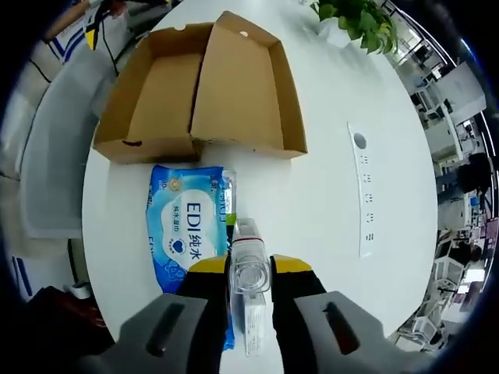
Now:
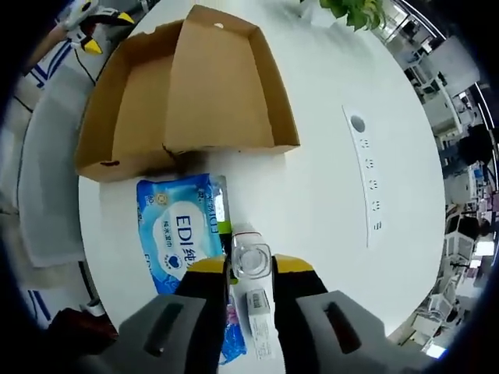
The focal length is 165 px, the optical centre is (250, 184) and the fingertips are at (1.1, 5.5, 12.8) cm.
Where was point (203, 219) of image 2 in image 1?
[212, 208]
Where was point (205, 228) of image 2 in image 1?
[214, 217]
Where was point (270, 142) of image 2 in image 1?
[281, 146]
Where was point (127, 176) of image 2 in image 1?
[139, 160]
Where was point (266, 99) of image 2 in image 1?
[279, 107]
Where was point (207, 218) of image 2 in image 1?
[217, 208]
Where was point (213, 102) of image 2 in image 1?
[235, 103]
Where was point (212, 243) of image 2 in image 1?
[219, 232]
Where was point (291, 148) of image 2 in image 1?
[299, 154]
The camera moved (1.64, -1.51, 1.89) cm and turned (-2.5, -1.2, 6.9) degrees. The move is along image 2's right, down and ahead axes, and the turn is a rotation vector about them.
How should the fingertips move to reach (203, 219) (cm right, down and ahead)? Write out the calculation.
Match in image 1: (212, 208)
Lens distortion: too large to triangulate
Depth ≈ 18.6 cm
Right of the camera ≈ -5.6 cm
Down from the camera ≈ 4.2 cm
Offset = (right, down, depth) - fingertips = (-5.6, 4.2, 18.6) - (1.1, 5.5, 12.8) = (-6.7, -1.3, 5.8) cm
Is that point where the fingertips would close? no
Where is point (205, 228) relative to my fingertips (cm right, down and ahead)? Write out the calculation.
Match in image 1: (214, 217)
Lens distortion: small
Without the rotation = (214, 217) rotated by (2.5, 1.2, -6.9) degrees = (222, 213)
Shift in x = 222 - 205 = 17 px
Pixels from centre = 222 - 250 = -28 px
Depth = (focal length · move right - pixels from centre · move ahead) / shift = (165 · 1.64 - (-28) · 1.89) / 17 = (270.6 - (-52.92)) / 17 = 323.52 / 17 = 19.0 cm
Right of the camera ≈ -5.5 cm
Down from the camera ≈ 5.5 cm
Offset = (right, down, depth) - fingertips = (-5.5, 5.5, 19.0) - (1.1, 5.5, 12.8) = (-6.6, 0.0, 6.2) cm
Is that point where the fingertips would close? no
